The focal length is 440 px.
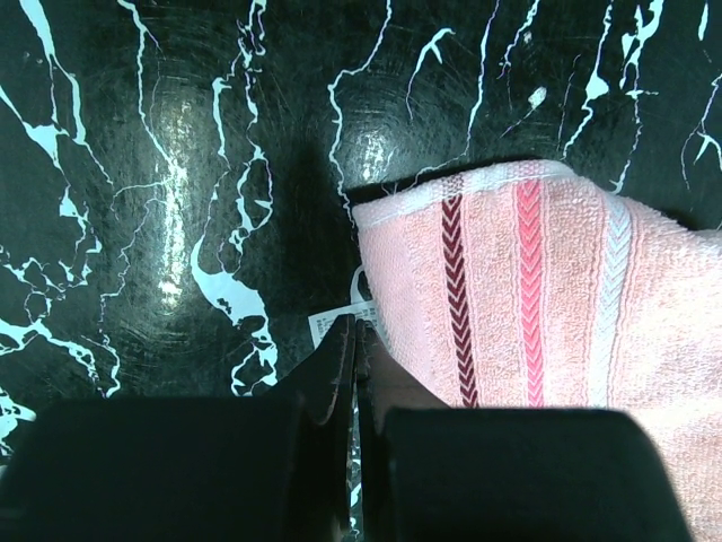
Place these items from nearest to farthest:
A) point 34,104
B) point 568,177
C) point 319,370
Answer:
point 319,370, point 34,104, point 568,177

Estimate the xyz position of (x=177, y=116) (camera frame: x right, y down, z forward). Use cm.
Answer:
(-5.4, -4.7, 12.9)

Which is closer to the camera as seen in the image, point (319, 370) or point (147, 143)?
point (319, 370)

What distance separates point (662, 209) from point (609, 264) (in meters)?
0.034

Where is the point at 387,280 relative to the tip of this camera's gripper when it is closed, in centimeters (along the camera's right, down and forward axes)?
(1.1, -1.7, 0.8)

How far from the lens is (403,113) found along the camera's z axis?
0.455 ft

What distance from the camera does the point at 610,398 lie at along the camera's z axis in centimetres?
18.7

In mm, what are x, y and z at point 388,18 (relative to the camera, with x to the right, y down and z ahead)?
(8, -75, 128)

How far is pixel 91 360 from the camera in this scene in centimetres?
15.3

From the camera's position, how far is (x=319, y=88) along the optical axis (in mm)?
132

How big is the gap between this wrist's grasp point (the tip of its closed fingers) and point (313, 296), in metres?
0.021

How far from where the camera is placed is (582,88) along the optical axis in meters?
0.145

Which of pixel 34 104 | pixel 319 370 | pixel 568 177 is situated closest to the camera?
pixel 319 370

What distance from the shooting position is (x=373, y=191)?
147mm

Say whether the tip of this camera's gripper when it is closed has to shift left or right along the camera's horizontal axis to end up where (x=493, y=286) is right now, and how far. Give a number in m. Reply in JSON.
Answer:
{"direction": "right", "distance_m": 0.051}

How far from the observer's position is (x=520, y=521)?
31 mm

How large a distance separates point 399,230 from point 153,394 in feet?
0.355

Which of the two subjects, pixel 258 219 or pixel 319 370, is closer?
pixel 319 370

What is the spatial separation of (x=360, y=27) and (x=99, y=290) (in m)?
0.117

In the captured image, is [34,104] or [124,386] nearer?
[34,104]

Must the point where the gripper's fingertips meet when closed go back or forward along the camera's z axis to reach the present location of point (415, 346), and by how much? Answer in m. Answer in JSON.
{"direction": "forward", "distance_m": 0.020}

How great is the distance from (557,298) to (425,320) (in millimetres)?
52

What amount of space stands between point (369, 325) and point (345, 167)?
56 mm

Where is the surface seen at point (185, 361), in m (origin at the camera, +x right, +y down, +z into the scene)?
(-0.064, 0.031, 0.159)

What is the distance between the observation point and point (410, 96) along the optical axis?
137mm

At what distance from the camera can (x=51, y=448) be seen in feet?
0.105
